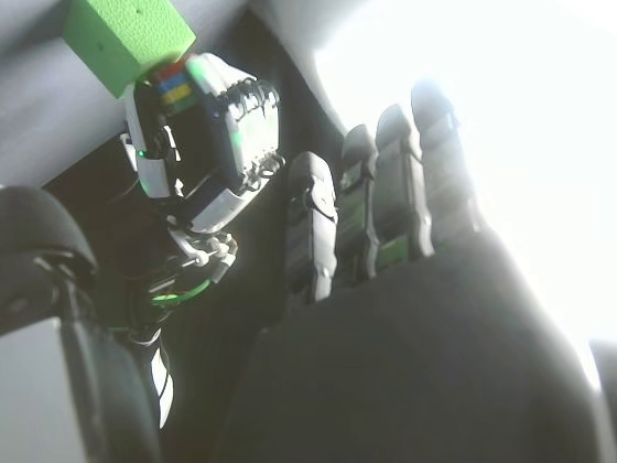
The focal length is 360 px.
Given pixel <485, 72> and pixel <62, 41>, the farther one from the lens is pixel <485, 72>.
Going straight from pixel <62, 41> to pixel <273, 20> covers 0.386 m.
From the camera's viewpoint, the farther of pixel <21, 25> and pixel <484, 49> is pixel <484, 49>.
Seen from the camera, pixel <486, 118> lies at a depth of 0.531 m.
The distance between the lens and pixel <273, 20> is 0.604 m.
